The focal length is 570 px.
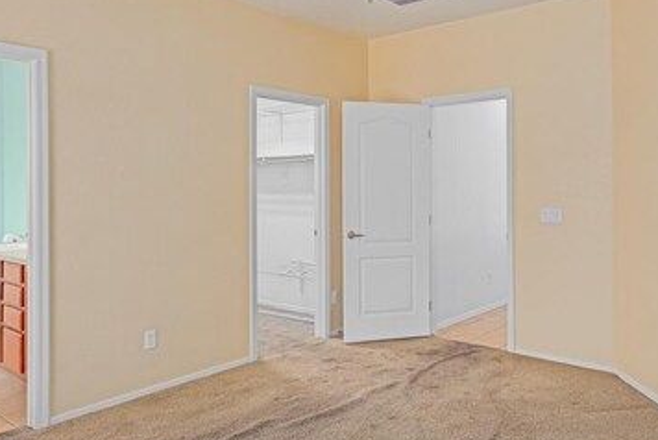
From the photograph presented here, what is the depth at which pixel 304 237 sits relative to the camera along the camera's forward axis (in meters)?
5.86

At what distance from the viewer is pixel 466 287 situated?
5.66 meters

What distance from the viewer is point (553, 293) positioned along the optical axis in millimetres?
4123

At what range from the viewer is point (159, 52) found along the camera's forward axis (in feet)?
12.5

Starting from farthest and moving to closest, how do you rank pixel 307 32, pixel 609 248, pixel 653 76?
1. pixel 307 32
2. pixel 609 248
3. pixel 653 76

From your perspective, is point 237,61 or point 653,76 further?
point 237,61

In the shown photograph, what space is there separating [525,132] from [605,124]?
60cm

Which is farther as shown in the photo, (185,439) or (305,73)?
(305,73)

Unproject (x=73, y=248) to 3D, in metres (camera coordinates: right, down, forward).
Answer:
(-1.43, 0.15, 3.50)

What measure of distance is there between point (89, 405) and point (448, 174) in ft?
11.4

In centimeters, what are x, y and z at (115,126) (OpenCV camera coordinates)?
(-127, -58, 363)

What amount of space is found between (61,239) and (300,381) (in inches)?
67.5

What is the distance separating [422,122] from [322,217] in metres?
1.19

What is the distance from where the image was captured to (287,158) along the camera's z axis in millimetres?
5707

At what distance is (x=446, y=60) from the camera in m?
4.66

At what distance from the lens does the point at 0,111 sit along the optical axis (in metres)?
5.74

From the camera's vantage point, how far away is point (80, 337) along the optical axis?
3567 mm

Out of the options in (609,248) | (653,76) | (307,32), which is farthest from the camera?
(307,32)

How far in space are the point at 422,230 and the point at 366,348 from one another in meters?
1.09

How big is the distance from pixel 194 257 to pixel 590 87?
3011 millimetres

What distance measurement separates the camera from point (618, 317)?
3.76 m

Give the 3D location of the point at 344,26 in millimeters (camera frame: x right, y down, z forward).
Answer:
(145, -1653, 4790)

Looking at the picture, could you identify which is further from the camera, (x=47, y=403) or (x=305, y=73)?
(x=305, y=73)
